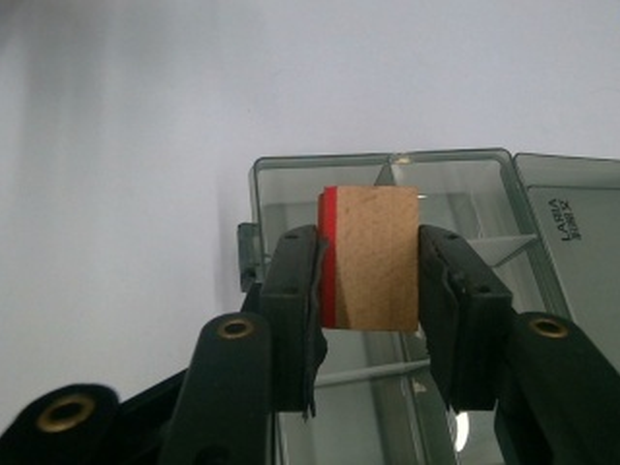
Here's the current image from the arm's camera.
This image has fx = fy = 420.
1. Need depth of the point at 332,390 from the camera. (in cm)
19
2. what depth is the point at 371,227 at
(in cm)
9
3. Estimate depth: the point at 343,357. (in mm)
202
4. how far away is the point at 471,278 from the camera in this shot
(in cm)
7
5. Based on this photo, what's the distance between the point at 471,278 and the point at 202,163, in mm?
192
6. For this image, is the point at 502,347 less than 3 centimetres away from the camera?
No.
